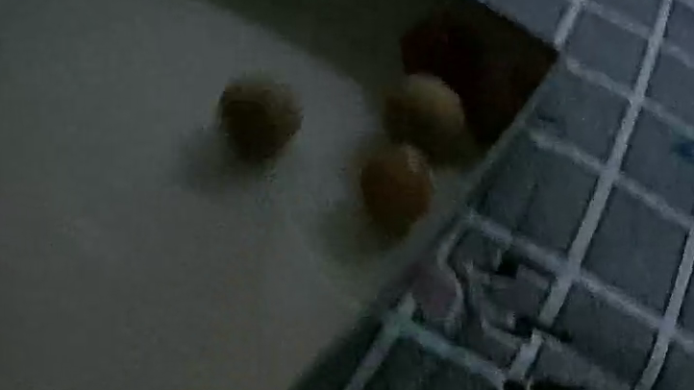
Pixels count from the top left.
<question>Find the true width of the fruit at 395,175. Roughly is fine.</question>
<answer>1 inch.</answer>
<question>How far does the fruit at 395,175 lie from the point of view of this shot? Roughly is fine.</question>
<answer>7 inches.</answer>
